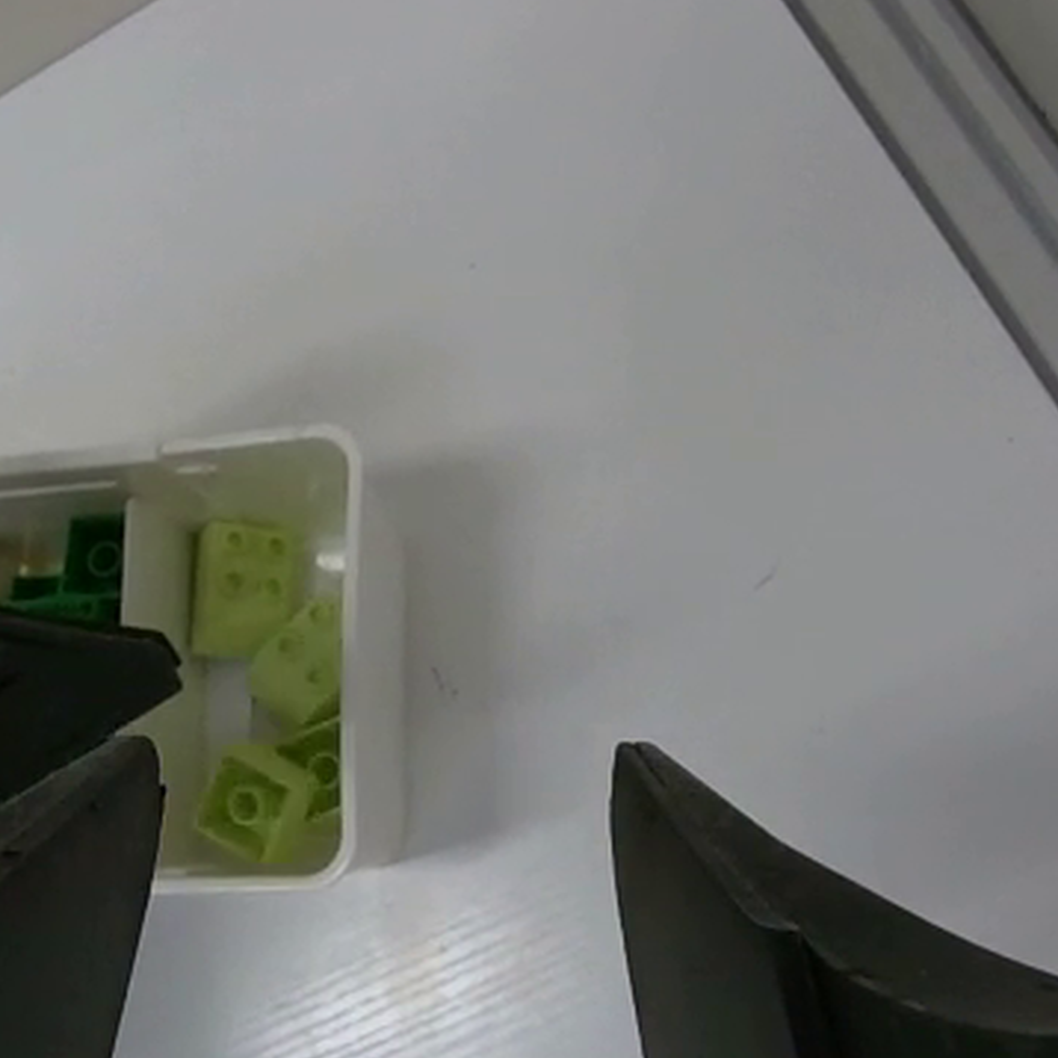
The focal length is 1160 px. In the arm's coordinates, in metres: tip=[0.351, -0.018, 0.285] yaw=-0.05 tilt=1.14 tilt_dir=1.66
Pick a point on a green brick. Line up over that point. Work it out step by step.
Green brick: at (297, 669)
Spot straight below the gripper: (649, 861)
Error right in the picture ≈ -0.120 m
Error up in the picture ≈ 0.068 m
Picture right, in the arm's axes = (cos(yaw), sin(yaw)) = (cos(-0.05), sin(-0.05)) = (0.999, -0.050)
Picture up, in the arm's axes = (-sin(yaw), cos(yaw)) = (0.050, 0.999)
Move = error right * picture right + error up * picture up = -0.120 * (0.999, -0.050) + 0.068 * (0.050, 0.999) = (-0.116, 0.074) m
New position = tip + move = (0.351, -0.018) + (-0.116, 0.074) = (0.235, 0.056) m
Length of the move = sqrt((-0.116)^2 + 0.074^2) = 0.138 m
Lined up before moving (within 0.02 m)? 0.138 >= 0.02, so no
